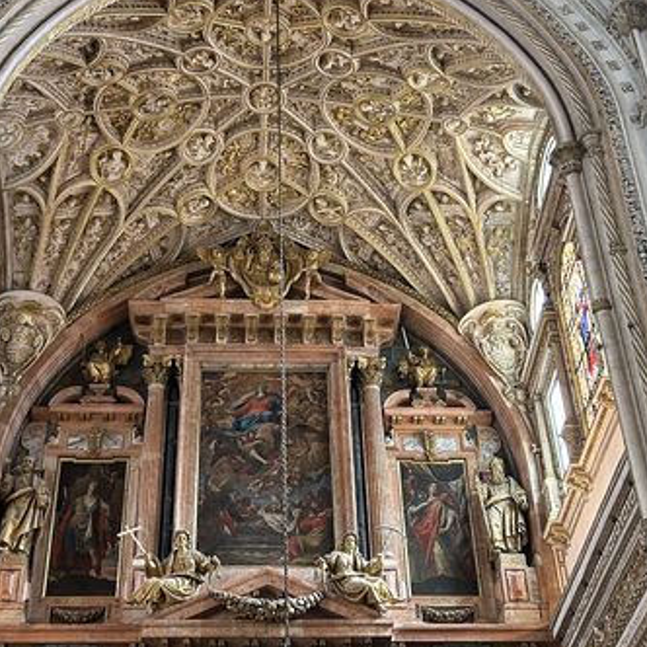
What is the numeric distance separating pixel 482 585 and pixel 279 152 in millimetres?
6739

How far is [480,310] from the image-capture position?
18773 millimetres

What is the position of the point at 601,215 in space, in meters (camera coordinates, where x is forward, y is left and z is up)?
(11.96, -2.71, 1.05)

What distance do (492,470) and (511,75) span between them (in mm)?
5624

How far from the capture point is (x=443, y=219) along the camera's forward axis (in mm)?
18679

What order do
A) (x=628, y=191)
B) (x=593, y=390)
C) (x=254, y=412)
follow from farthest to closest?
(x=254, y=412) > (x=593, y=390) > (x=628, y=191)

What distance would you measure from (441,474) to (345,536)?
7.00 feet

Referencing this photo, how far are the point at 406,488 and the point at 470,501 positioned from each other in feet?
3.13

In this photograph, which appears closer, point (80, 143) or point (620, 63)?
point (620, 63)

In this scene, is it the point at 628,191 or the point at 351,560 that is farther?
the point at 351,560

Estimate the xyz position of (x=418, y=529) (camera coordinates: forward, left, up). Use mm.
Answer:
(17415, -1354, -2949)

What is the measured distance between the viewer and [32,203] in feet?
58.5

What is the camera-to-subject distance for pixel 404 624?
15.9 meters

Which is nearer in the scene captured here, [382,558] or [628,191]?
[628,191]

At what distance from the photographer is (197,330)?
19.0 meters

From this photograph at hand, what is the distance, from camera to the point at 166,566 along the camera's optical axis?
1607 cm

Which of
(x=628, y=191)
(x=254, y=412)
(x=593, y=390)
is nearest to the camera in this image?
(x=628, y=191)

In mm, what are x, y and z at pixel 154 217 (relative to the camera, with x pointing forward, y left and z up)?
(19032, 2632, 1653)

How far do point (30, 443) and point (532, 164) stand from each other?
8.43 meters

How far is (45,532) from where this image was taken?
1697 centimetres

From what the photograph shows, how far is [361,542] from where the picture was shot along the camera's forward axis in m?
17.1

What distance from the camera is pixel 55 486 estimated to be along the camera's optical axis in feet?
57.3

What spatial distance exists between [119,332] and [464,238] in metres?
5.64
